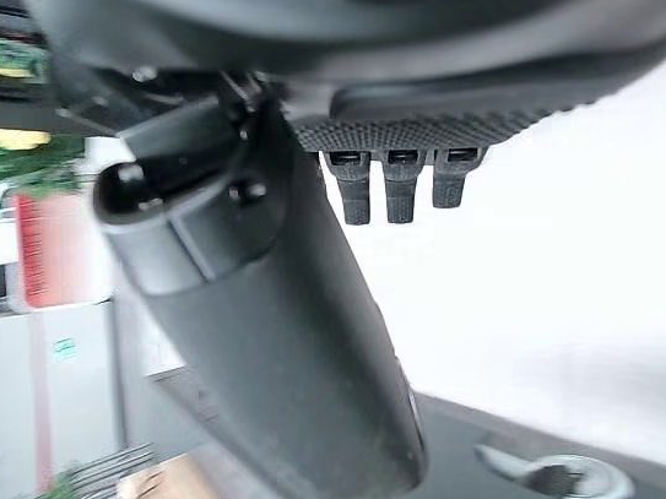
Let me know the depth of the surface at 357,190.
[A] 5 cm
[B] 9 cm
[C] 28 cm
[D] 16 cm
[D]

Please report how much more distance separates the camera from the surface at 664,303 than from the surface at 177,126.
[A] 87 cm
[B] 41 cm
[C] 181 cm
[B]

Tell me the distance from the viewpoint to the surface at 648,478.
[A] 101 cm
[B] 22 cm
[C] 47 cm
[C]

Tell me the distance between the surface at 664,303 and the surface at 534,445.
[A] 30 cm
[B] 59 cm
[A]

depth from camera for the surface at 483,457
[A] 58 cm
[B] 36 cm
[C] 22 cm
[A]

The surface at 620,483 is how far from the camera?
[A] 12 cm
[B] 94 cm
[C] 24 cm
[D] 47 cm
[D]

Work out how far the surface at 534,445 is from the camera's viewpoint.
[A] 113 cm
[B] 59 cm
[B]

